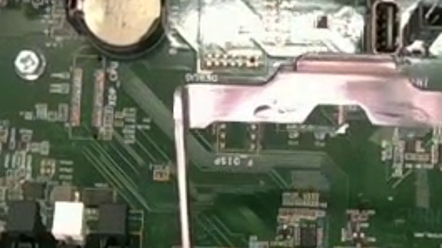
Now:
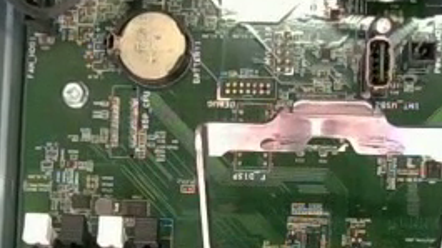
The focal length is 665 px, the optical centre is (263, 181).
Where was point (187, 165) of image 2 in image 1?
[161, 148]
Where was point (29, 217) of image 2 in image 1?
out of view
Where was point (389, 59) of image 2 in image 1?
[398, 24]
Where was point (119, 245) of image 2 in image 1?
[78, 237]
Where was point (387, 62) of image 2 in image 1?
[396, 28]
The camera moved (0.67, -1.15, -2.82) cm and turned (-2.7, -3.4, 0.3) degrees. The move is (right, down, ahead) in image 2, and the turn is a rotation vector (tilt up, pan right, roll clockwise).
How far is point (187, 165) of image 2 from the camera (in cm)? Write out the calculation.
In image 1: (161, 148)
Lens distortion: small
Corrected for the turn = (161, 148) rotated by (2.7, 3.4, -0.3) degrees = (201, 117)
Parallax in y = 117 - 165 = -48 px
Pixels from centre = 117 - 181 = -64 px
Depth = (focal length · move down - pixels from centre · move ahead) / parallax = (665 · (-1.15) - (-64) · (-2.82)) / (-48) = (-764.75 - 180.48) / (-48) = -945.23 / (-48) = 19.7 cm
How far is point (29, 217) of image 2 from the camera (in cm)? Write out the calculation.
In image 1: out of view, so can't triangulate
Estimated depth ≈ 17.8 cm
